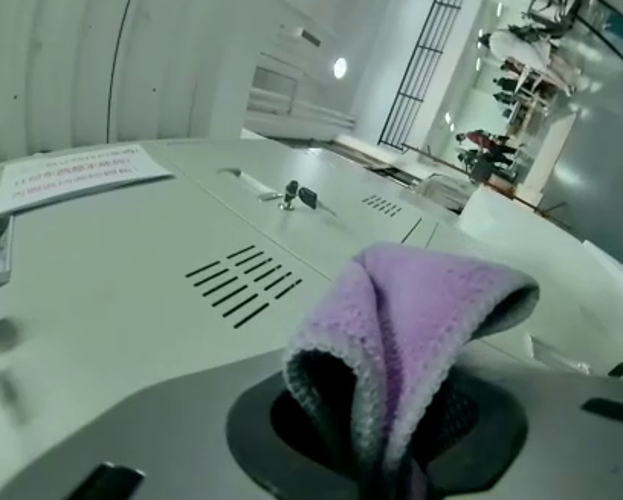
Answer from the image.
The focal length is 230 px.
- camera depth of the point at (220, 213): 24 cm
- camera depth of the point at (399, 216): 36 cm
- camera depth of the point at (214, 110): 119 cm
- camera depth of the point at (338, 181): 43 cm
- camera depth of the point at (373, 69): 493 cm
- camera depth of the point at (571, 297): 26 cm
